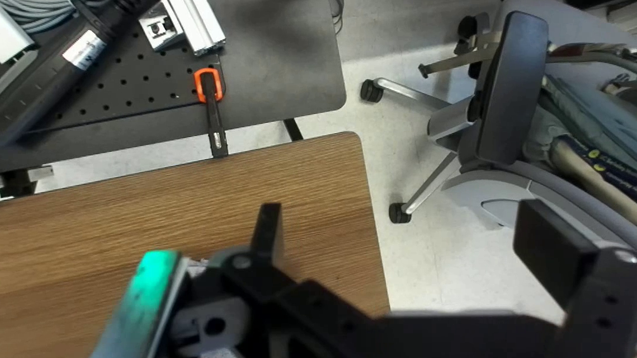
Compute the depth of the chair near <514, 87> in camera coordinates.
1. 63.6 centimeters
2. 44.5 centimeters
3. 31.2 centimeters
1.
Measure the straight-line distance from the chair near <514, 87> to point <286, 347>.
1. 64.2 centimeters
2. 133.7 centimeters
1.
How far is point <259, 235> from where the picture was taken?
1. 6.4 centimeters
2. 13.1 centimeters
2.
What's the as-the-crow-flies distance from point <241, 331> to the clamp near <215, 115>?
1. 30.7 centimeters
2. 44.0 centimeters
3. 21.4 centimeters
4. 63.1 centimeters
2.
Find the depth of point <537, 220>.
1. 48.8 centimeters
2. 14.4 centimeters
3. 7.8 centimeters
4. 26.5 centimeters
2.
